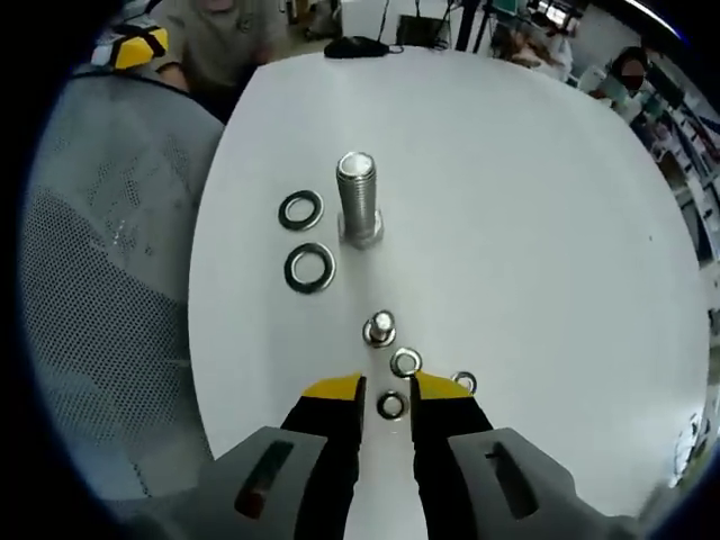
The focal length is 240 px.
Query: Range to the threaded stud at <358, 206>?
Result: 4.9 in.
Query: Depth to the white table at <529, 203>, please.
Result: 7.2 in.
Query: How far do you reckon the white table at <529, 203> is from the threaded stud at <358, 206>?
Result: 6.6 in.
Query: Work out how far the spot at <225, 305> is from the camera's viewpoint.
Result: 6.0 in.
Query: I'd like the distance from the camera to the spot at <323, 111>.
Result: 8.8 in.
